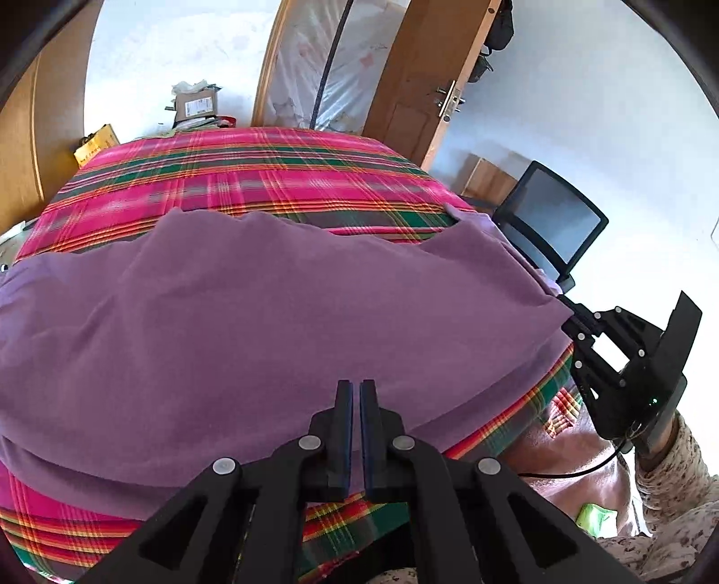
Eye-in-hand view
**I'm checking: point (365, 297) further than 42 cm from the camera?**
No.

**How far away from the viewer does point (205, 242) sit? Use a full sentence.**
Point (205, 242) has a depth from the camera of 16.7 cm.

**What depth would a depth sensor at the camera report for point (348, 307)? Use a full sentence.**
The camera sees point (348, 307) at a depth of 19.6 cm.

**Let me know the depth of point (251, 189). Use a full sentence.**
In camera coordinates, point (251, 189) has a depth of 30.8 cm.

**Out of point (540, 116) and point (145, 440), which one is the farther away? Use a full sentence.**
Ranking point (540, 116) and point (145, 440) by depth, the farther comes out as point (540, 116).

